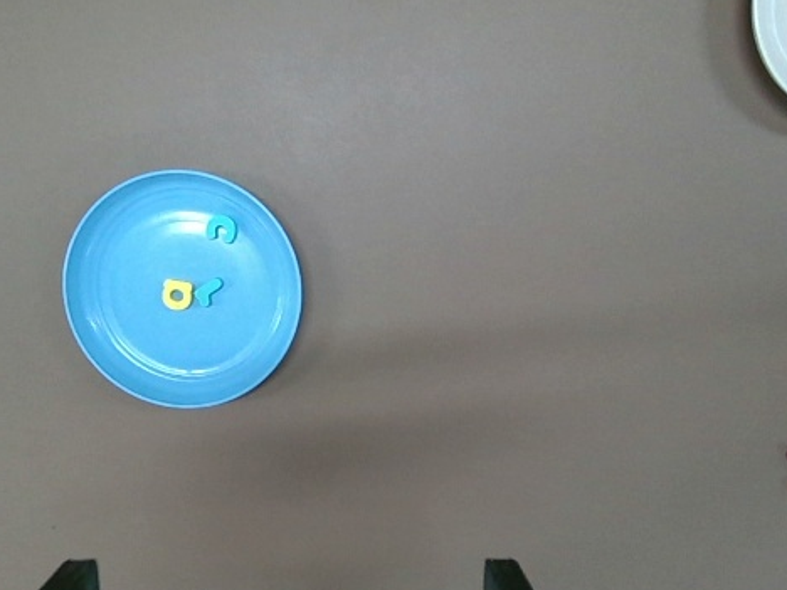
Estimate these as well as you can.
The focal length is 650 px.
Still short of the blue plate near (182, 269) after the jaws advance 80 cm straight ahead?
no
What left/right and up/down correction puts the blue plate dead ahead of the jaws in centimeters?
11.9 left, 7.6 up
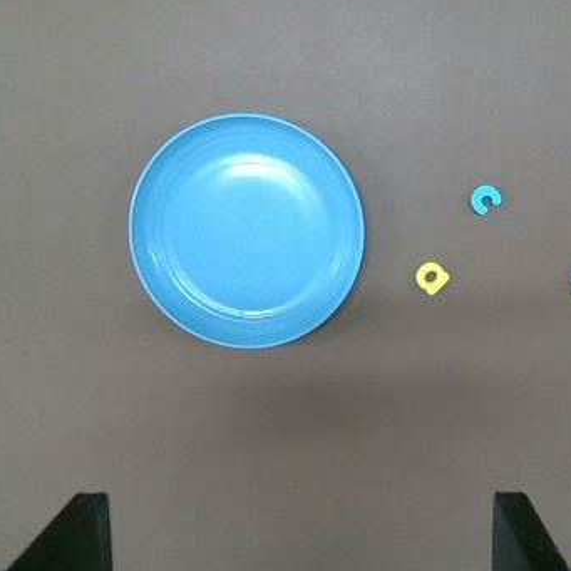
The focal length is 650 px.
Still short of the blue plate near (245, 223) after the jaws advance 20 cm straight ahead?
yes
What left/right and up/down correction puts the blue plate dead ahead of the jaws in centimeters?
7.6 left, 5.9 up
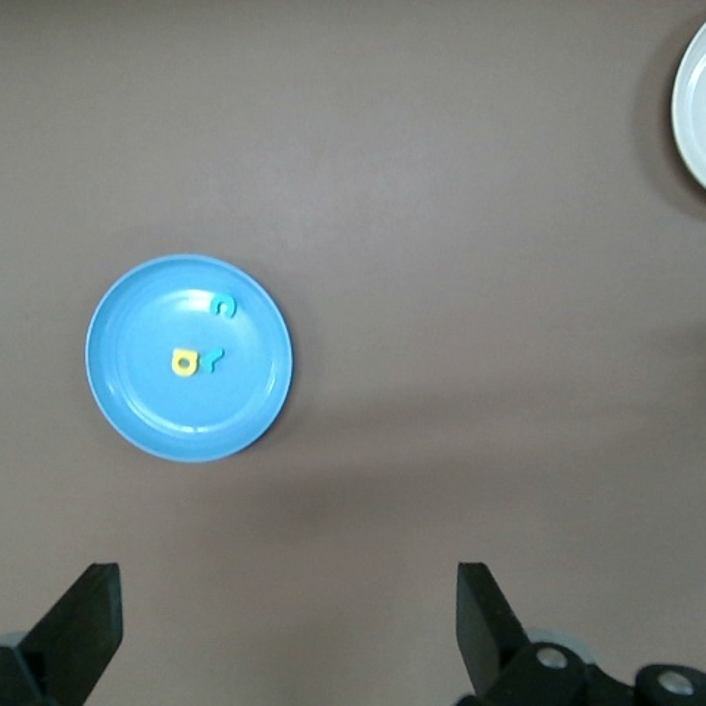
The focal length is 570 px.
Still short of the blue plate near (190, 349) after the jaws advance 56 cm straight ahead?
no
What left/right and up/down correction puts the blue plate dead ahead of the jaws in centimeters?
12.3 left, 3.7 up
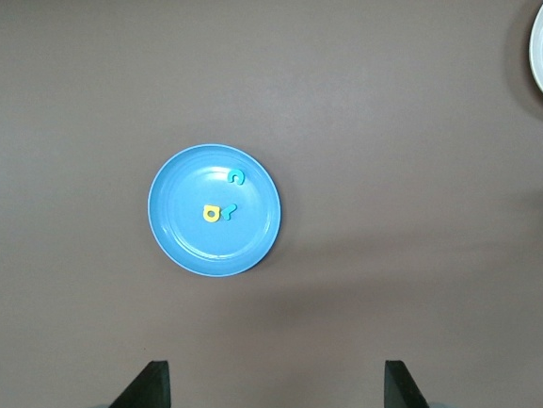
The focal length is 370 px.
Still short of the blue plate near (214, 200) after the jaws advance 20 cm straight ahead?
yes
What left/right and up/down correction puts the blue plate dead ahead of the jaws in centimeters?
12.2 left, 7.3 up
